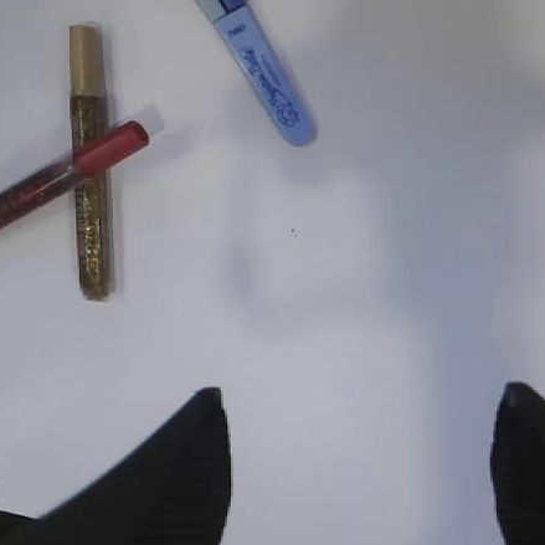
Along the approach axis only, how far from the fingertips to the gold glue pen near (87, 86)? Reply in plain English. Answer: The gold glue pen near (87, 86) lies ahead of the gripper tips, along the gripper axis, by 0.201 meters.
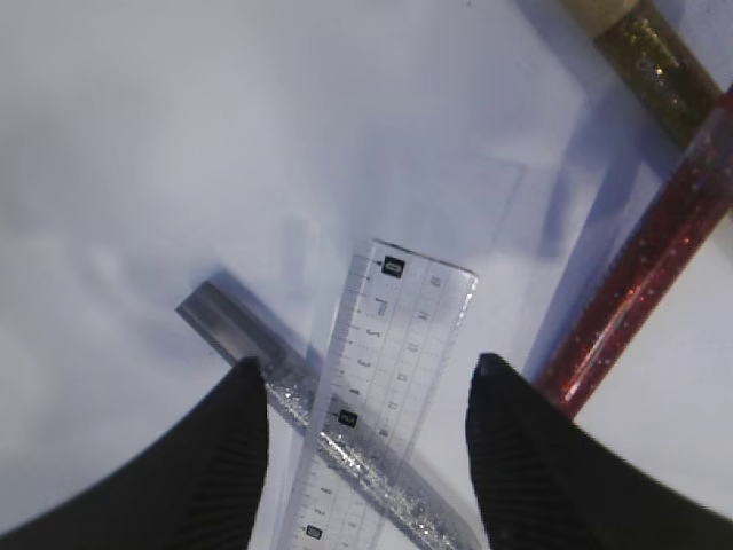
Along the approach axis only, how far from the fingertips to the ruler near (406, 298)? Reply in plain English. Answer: The ruler near (406, 298) lies ahead of the gripper tips, along the gripper axis, by 0.044 meters.
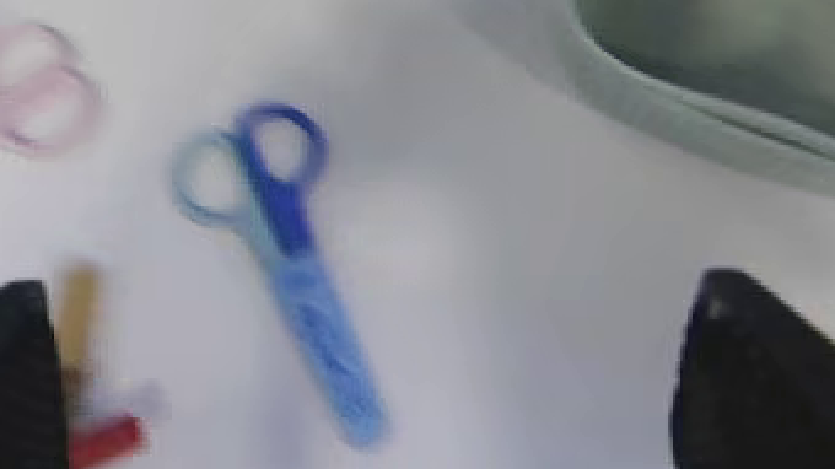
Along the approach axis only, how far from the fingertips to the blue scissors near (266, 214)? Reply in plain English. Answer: The blue scissors near (266, 214) lies ahead of the gripper tips, along the gripper axis, by 0.250 meters.
